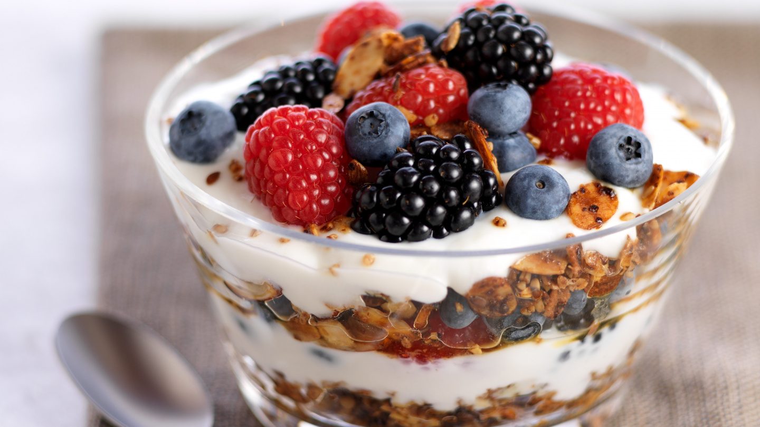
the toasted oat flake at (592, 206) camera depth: 21.9 centimetres
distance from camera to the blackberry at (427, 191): 20.6 centimetres
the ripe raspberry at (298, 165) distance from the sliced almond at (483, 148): 3.5 centimetres
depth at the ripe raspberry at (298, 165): 21.6 centimetres
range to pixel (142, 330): 27.6 centimetres
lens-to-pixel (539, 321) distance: 21.3 centimetres
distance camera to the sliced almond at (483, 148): 22.4 centimetres
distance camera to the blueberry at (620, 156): 22.2 centimetres
